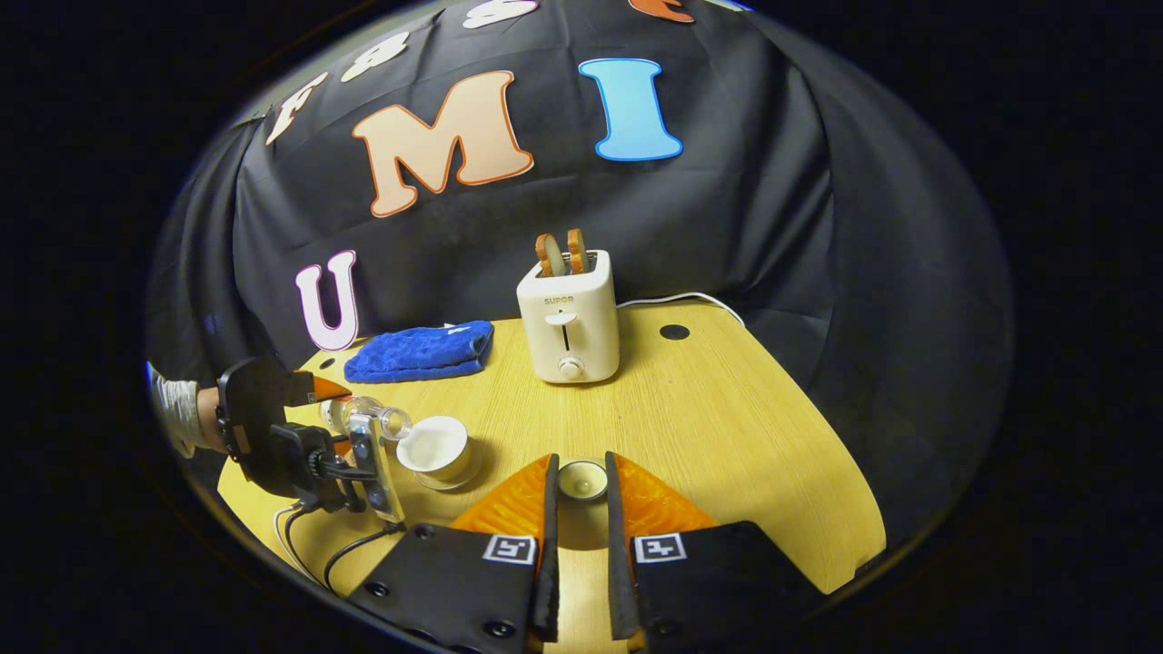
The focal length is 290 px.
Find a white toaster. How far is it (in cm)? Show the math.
Position in the image: (567, 302)
Opposite edges: (523, 324), (615, 313)
Span in pixels = √((615 − 523)² + (324 − 313)²) = 93 px
Real span ≈ 12.3 cm
Depth = focal length × real span / span in pixels = 290 × 12.3 / 93 = 38.4 cm
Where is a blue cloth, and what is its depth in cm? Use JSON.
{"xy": [422, 352], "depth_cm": 53.2}
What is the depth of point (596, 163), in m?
0.477
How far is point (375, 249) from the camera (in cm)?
58.8
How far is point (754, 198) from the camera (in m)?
0.457
